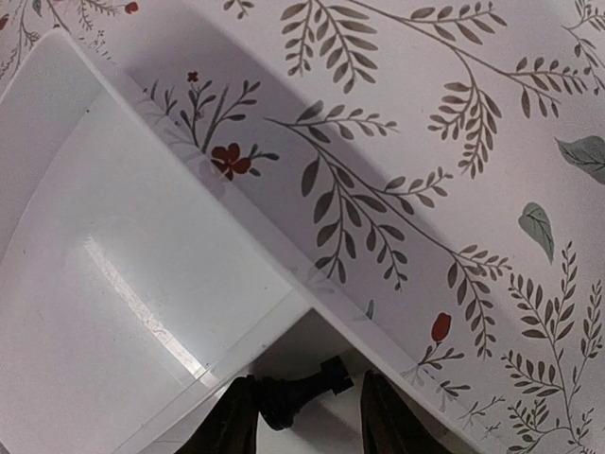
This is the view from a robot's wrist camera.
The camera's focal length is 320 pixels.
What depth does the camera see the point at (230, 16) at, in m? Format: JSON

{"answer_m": 0.092}

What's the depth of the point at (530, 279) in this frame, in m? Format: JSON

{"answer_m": 0.091}

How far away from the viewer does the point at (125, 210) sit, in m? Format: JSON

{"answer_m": 0.096}

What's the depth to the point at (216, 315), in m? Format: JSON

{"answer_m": 0.096}

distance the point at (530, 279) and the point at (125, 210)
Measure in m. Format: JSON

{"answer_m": 0.140}

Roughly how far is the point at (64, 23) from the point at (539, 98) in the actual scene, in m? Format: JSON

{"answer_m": 0.196}

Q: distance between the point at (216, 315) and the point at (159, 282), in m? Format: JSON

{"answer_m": 0.022}

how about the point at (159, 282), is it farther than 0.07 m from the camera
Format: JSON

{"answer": true}

